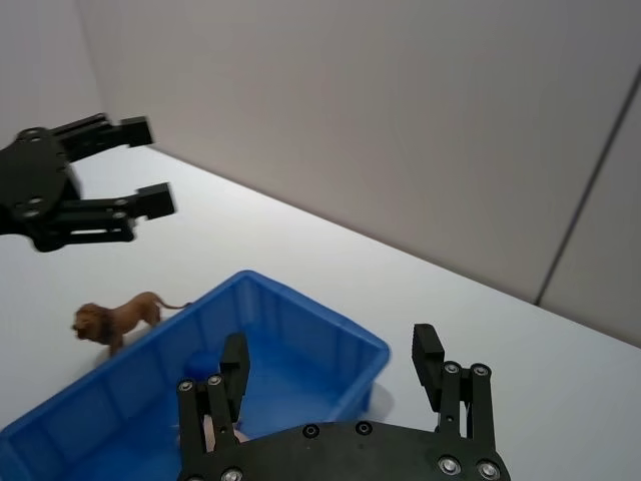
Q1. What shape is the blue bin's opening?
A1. Roughly rectangular

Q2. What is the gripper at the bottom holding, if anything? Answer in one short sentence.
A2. It does not appear to be holding anything.

Q3. What's the distance from my viewpoint to point (x=61, y=311)?
A3. Approx. 46.7 centimeters

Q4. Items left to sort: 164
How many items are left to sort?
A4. 164 items

Q5. depth check: point (x=198, y=104) beyond the spot at pixel (x=116, y=318)? True or false?
A5. True

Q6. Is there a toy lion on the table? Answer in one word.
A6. Yes

